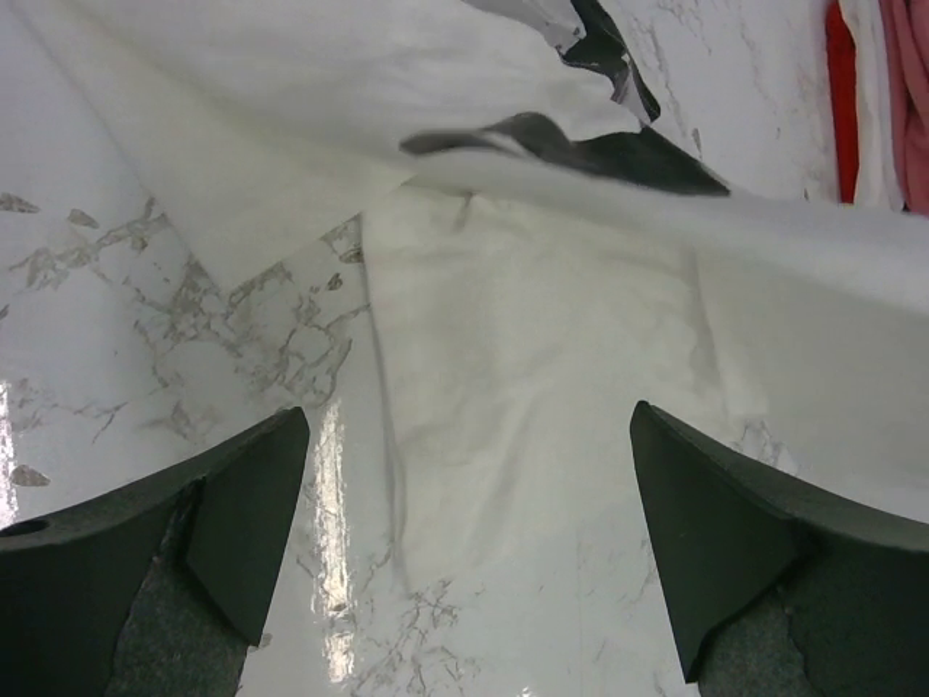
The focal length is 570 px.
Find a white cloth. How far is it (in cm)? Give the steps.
Pixel: (527, 320)
Opposite edges: (487, 199), (578, 520)
Span in the image = √((578 − 487)² + (520 − 199)²) = 334 px
Actual span ≈ 17.7 cm
Depth = focal length × actual span / span in the image = 570 × 17.7 / 334 = 30.2 cm
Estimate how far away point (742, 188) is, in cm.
38.7
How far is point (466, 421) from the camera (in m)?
0.276
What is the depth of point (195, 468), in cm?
10.1
